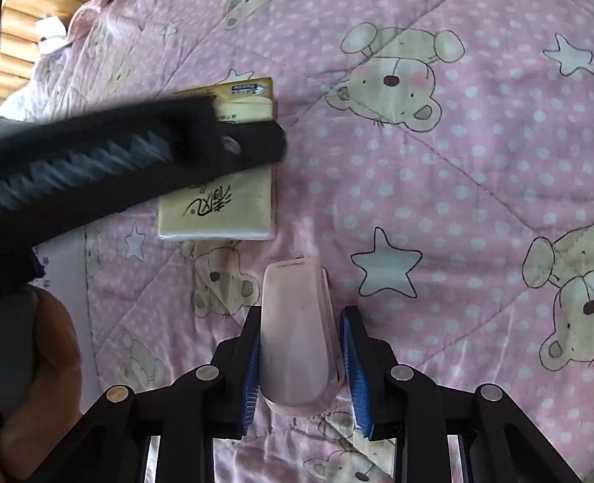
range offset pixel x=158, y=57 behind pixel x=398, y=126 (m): 0.093
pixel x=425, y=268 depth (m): 0.107
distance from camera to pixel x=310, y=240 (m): 0.130
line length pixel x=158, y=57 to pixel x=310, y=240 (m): 0.217
